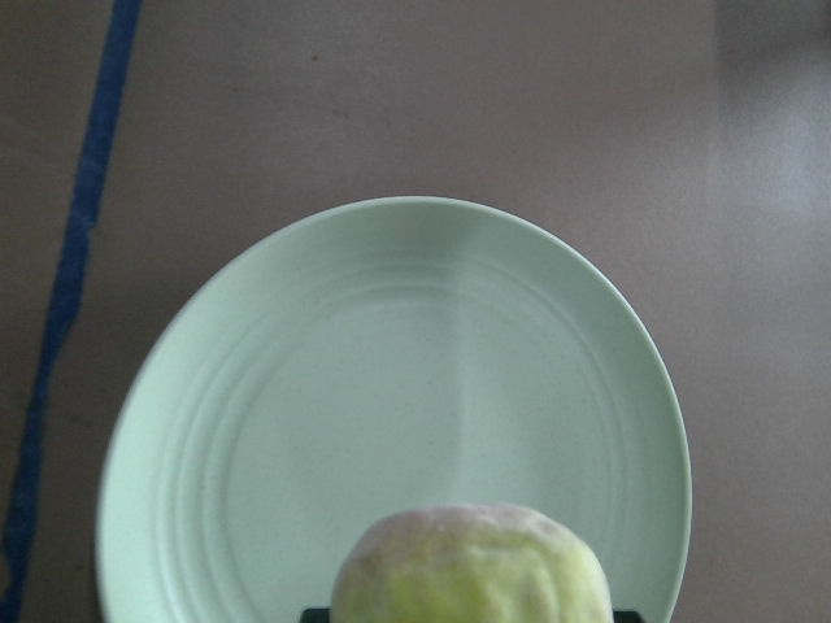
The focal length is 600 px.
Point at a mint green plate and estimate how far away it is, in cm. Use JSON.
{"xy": [390, 378], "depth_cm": 24.7}
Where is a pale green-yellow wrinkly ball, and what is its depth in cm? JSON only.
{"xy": [468, 566], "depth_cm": 16.6}
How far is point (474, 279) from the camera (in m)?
0.26
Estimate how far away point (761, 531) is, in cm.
30.5
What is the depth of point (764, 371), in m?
0.32
